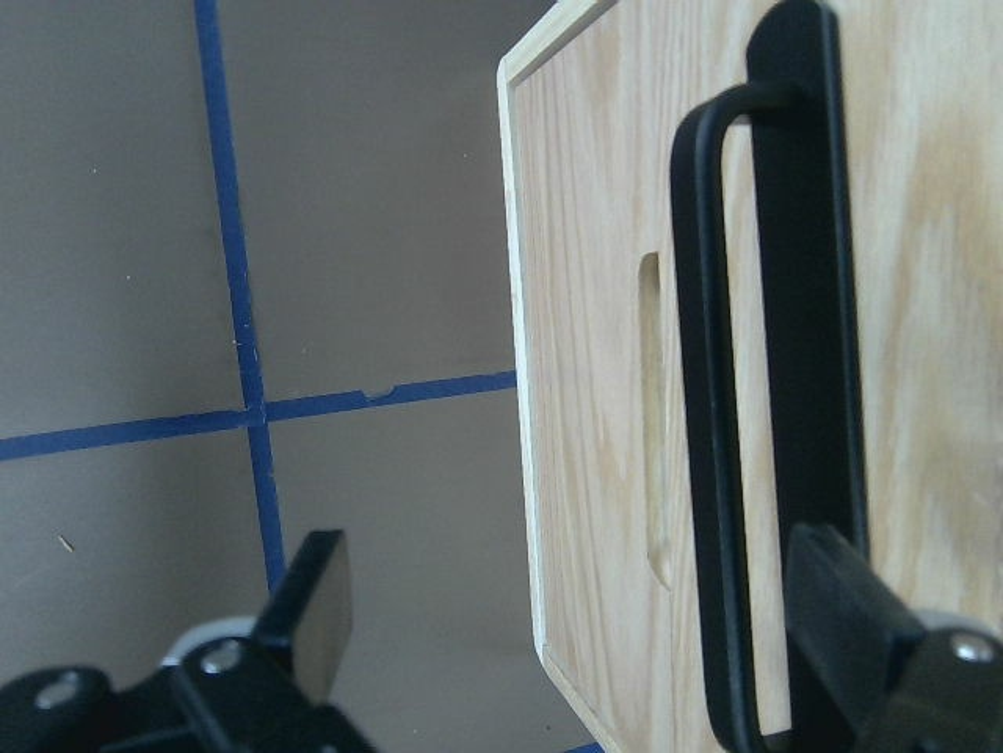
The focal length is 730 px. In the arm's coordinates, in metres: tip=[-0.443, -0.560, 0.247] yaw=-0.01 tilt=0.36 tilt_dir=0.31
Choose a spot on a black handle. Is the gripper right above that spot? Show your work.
Black handle: at (709, 471)
Going straight down, the gripper lands at: (393, 410)
Offset right in the picture ≈ 0.038 m
Offset up in the picture ≈ 0.014 m (as if seen from straight overhead; perspective puts the point's pixel below the landing spot)
Picture right, in the arm's axes = (cos(yaw), sin(yaw)) = (cos(-0.01), sin(-0.01)) = (1.000, -0.010)
Picture up, in the arm's axes = (-sin(yaw), cos(yaw)) = (0.010, 1.000)
Move = offset right · picture right + offset up · picture up = 0.038 · (1.000, -0.010) + 0.014 · (0.010, 1.000) = (0.038, 0.014) m
New position = tip + move = (-0.443, -0.560) + (0.038, 0.014) = (-0.405, -0.546) m
Distance to move = √(0.038² + 0.014²) = 0.040 m
Lined up (within 0.02 m)? 0.040 ≥ 0.02, so no
